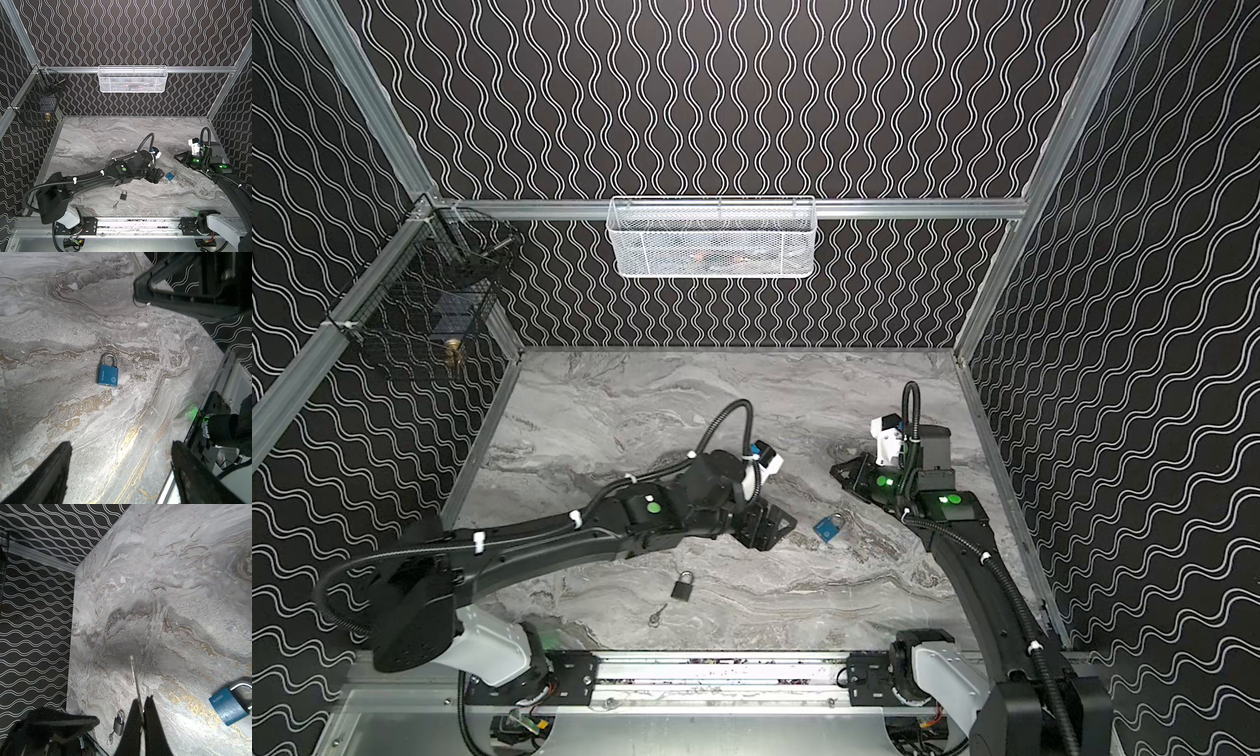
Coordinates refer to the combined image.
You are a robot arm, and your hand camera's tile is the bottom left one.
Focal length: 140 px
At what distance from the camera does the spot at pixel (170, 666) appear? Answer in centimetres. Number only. 27.4
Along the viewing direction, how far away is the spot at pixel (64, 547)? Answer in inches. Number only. 28.8
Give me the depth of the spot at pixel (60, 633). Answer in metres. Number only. 0.826
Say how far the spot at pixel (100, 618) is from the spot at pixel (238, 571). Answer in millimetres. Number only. 434
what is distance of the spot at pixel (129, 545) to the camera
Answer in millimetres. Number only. 426
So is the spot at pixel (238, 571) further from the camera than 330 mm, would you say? No
